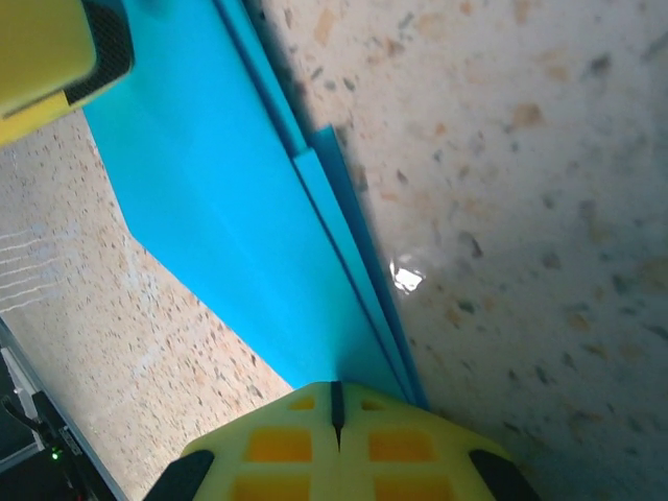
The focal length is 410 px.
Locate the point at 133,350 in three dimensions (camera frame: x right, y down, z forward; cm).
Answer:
(-9.5, 4.5, 19.0)

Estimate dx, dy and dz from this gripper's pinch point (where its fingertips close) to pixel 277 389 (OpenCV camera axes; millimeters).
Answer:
(-18, 3, 21)

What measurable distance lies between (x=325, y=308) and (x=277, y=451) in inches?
1.15

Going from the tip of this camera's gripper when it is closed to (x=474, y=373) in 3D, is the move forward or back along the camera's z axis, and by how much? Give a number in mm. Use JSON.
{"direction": "back", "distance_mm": 24}

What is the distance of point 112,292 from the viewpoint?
0.604 ft

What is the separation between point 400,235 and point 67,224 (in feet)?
0.631

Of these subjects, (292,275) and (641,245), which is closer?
(641,245)

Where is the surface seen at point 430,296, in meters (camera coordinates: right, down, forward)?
(0.016, 0.007, 0.070)

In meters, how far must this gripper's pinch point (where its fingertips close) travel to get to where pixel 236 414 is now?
0.059

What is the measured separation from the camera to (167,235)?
126mm

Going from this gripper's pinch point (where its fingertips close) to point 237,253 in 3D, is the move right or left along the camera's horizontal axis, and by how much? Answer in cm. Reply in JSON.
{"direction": "left", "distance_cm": 2.6}

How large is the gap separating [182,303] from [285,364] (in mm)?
53

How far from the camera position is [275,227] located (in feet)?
0.290

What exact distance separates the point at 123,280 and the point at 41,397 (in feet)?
1.290

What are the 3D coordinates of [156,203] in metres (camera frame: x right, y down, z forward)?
(-0.055, -0.016, 0.124)

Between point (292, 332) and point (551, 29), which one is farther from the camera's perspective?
point (292, 332)

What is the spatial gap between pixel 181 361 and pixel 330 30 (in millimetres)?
131

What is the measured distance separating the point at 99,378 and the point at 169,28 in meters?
0.235

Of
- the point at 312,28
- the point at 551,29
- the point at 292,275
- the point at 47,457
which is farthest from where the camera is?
the point at 47,457

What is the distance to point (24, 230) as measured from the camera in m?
0.266

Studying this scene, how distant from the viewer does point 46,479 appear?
0.372m

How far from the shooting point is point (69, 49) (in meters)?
0.074

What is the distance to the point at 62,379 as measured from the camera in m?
0.349

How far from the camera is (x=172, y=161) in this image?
4.30 inches

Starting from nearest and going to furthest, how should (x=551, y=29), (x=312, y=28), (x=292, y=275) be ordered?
(x=551, y=29) → (x=312, y=28) → (x=292, y=275)

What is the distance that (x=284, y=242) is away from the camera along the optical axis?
8.8 cm

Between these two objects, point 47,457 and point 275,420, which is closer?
point 275,420
